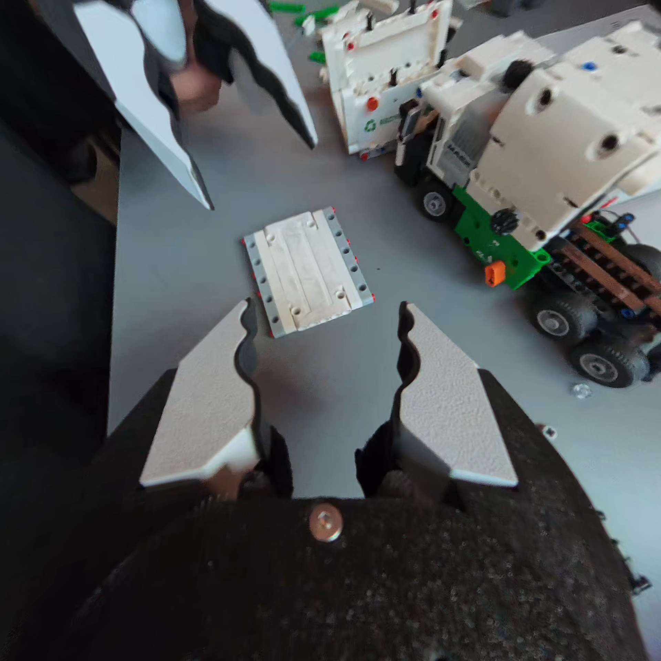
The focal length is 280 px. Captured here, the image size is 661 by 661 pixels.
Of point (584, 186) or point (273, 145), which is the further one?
point (273, 145)

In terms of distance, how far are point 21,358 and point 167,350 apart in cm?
7.7

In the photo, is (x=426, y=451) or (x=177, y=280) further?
(x=177, y=280)

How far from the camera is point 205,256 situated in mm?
218

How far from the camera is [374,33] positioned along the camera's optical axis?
0.211 meters

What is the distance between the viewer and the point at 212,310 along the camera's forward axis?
0.203 metres

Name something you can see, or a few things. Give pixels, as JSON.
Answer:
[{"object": "truck", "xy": [383, 79]}]

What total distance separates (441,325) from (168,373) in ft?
0.526

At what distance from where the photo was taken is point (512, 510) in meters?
0.055

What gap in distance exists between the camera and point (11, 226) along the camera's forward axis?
179 mm

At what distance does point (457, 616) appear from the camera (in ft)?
0.130

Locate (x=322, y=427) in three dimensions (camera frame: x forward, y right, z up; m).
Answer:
(0.171, -0.005, -0.060)

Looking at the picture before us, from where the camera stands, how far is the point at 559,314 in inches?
6.20

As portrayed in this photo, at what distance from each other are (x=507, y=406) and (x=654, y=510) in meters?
0.155

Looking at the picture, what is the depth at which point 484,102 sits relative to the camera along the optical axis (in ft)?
0.475

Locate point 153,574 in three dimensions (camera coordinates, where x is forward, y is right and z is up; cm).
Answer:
(4.3, -2.8, -3.8)

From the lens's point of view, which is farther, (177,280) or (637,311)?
(177,280)

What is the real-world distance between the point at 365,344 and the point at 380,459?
70 millimetres
